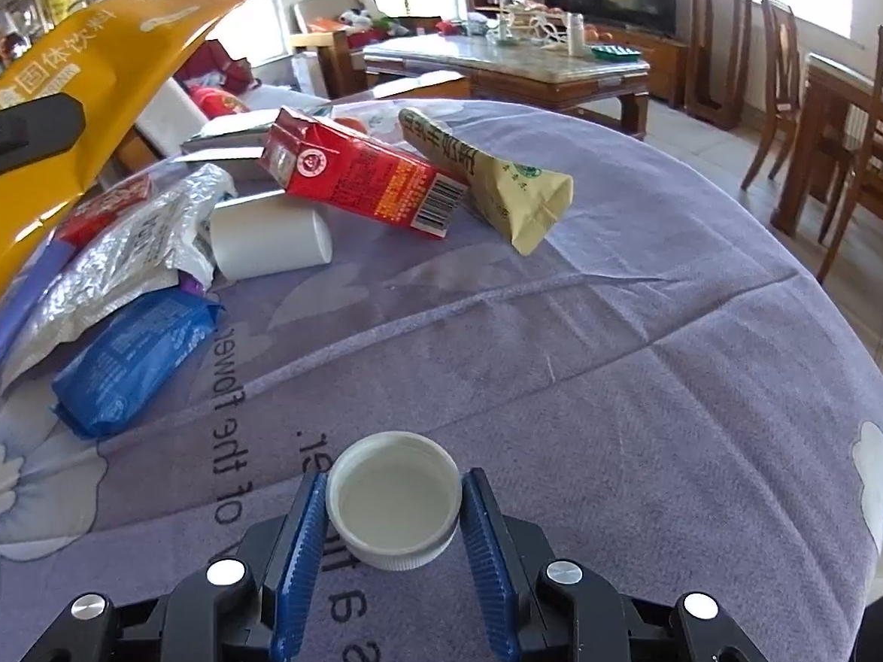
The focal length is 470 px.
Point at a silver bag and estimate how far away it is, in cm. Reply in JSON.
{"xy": [122, 263], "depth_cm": 18.7}
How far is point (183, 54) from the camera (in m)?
0.087
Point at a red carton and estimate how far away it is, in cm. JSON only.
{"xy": [363, 173], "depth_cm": 16.2}
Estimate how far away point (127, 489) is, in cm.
13.7
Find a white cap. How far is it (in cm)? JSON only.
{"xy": [393, 509], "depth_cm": 11.0}
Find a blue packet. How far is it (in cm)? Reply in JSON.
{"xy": [134, 361], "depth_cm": 15.4}
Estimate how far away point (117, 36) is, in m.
0.082
